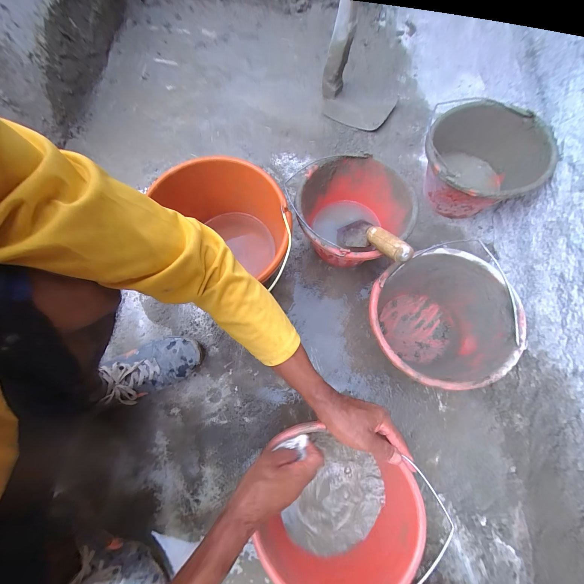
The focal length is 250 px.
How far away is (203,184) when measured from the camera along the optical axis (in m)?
0.669

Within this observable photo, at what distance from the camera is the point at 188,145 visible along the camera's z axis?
2.807ft

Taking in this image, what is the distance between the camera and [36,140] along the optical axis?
0.180 metres

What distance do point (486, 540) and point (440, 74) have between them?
4.219 feet

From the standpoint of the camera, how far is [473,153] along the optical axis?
659 mm

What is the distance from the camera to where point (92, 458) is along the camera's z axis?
53.7cm

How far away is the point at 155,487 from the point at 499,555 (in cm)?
67.1

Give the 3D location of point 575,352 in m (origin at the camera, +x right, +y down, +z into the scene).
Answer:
(0.503, 0.106, 0.450)

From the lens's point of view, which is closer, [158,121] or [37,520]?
[37,520]

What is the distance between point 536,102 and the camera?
0.594 metres

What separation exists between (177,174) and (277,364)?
0.593 metres

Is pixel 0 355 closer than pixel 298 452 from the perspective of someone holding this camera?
Yes

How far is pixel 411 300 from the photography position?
2.006ft

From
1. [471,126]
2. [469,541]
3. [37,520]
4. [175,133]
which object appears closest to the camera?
[37,520]

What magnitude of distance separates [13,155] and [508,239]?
84.0 centimetres

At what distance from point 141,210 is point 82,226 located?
0.213ft

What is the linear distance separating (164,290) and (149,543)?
0.573m

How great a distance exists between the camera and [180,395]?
558 mm

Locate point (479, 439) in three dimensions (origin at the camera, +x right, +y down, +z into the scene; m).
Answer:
(0.386, 0.303, 0.521)

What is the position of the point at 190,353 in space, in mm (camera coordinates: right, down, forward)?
(-218, 133, 547)

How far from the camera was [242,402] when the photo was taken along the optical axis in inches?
21.68

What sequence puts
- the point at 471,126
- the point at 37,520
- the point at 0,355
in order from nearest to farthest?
the point at 0,355, the point at 37,520, the point at 471,126
